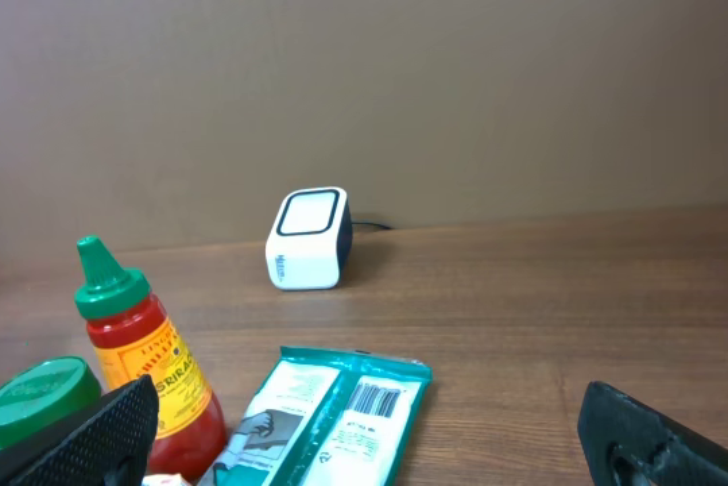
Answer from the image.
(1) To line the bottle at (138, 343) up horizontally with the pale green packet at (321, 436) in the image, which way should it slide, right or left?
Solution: right
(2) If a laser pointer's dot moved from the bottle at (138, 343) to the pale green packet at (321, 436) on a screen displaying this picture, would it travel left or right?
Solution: right
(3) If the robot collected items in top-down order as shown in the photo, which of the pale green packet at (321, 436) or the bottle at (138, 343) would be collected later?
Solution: the pale green packet
